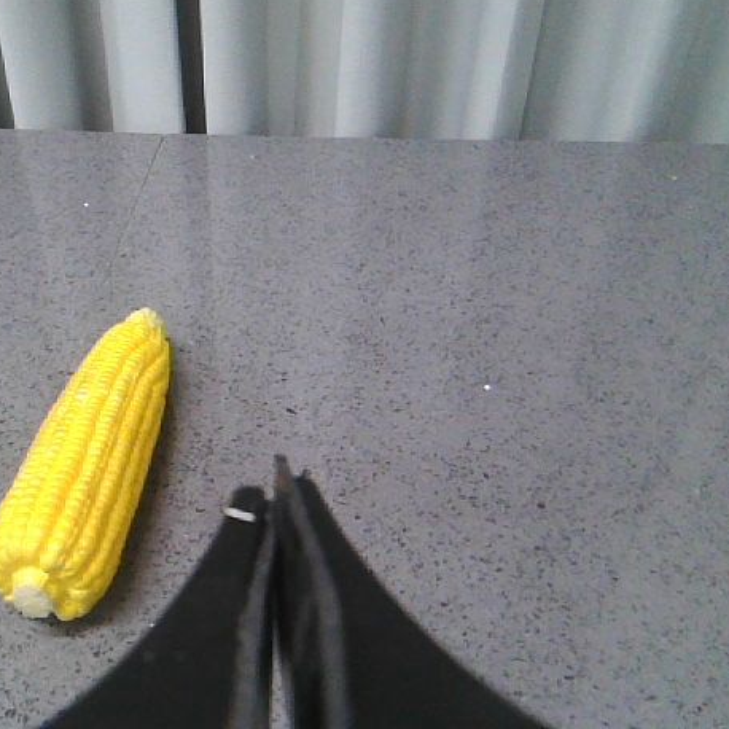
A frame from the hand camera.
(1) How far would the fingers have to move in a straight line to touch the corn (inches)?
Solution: 7.5
